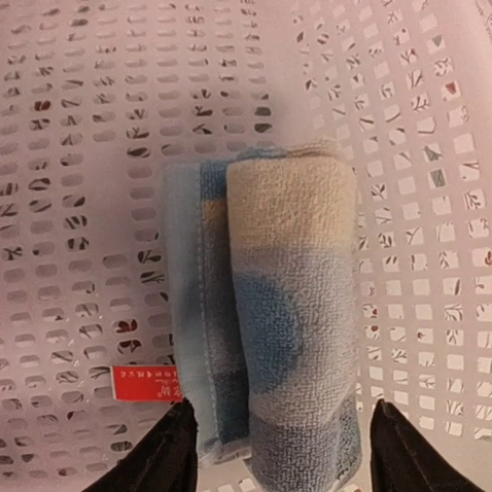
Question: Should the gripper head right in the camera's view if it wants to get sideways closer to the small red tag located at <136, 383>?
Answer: No

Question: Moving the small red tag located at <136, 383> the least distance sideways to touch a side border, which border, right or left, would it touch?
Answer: Left

